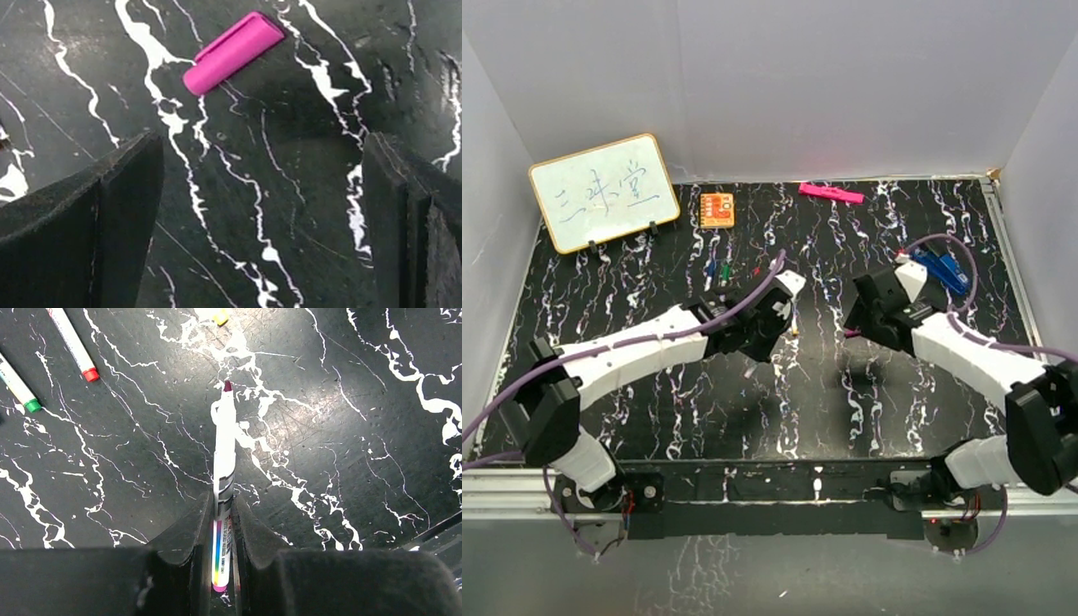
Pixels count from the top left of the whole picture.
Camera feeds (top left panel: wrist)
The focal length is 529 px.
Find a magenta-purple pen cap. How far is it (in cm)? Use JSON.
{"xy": [233, 52], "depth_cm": 19.6}
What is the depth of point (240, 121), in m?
0.211
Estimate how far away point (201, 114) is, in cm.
21.4
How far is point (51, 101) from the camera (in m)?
0.225
